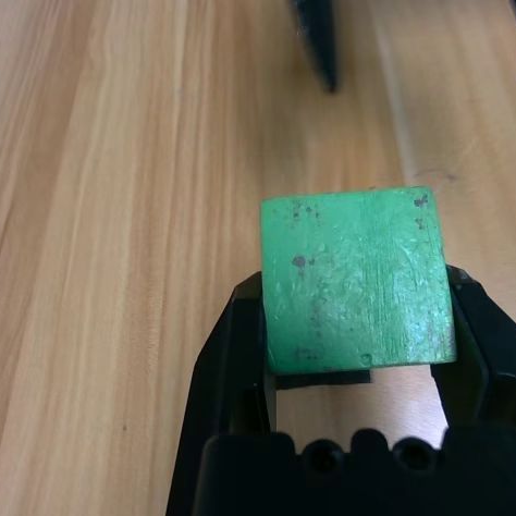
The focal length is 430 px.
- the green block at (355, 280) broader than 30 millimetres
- yes
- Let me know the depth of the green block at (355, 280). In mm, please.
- Somewhere near 103 millimetres.
